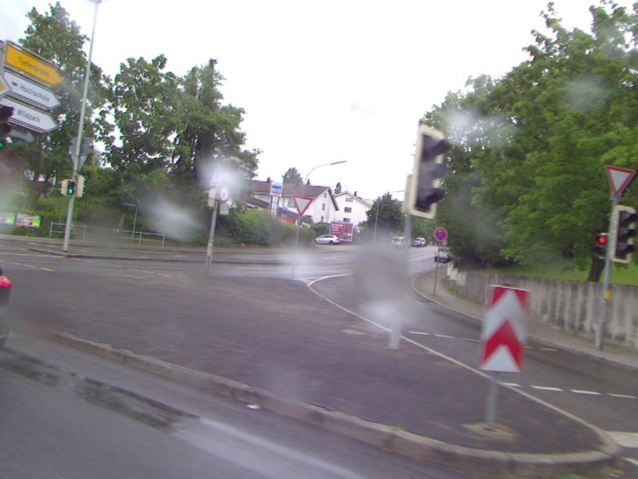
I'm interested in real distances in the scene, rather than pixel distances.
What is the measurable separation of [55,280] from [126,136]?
34.8m

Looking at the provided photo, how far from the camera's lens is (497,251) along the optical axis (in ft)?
142

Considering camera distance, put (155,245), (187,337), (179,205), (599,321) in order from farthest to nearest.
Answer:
(179,205)
(155,245)
(599,321)
(187,337)

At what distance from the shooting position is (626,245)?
1376 cm

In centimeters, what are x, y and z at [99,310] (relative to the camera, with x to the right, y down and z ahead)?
(-365, 113, 941)

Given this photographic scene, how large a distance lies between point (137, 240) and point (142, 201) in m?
3.57

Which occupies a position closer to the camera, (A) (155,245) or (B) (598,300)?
(B) (598,300)

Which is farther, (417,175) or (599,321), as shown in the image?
(599,321)

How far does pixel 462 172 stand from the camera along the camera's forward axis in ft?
134

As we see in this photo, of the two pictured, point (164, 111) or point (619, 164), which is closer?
point (619, 164)

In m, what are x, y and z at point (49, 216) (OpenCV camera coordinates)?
(-16.52, -1.33, 34.90)

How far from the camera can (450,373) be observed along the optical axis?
7635mm

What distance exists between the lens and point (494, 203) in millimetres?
23805

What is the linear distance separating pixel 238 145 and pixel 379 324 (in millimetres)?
35975

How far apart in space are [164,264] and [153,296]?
13.5 meters

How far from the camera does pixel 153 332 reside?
7963 millimetres

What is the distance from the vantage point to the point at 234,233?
53.1m

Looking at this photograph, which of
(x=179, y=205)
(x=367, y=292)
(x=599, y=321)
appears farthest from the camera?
(x=179, y=205)

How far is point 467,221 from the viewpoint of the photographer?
136 feet

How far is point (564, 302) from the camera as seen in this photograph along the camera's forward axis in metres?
18.0

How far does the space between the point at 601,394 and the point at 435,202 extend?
149 inches

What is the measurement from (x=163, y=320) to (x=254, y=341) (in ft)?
5.79

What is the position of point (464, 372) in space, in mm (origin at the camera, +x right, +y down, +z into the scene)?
(2044, 1802, 7879)
